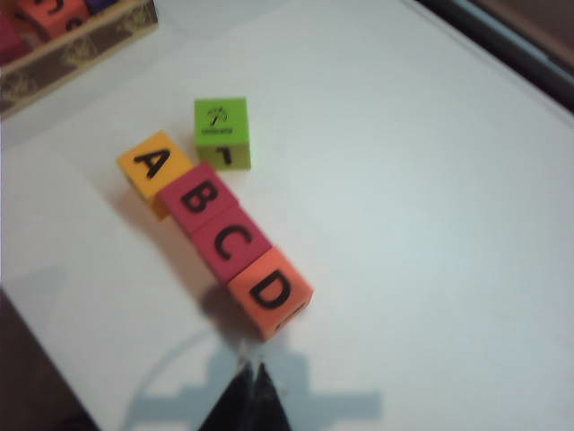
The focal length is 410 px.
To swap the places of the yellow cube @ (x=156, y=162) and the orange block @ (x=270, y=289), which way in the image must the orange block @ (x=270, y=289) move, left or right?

left

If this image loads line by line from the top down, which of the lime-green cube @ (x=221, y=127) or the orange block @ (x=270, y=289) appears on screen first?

the lime-green cube

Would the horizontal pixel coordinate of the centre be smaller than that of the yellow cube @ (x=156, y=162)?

no

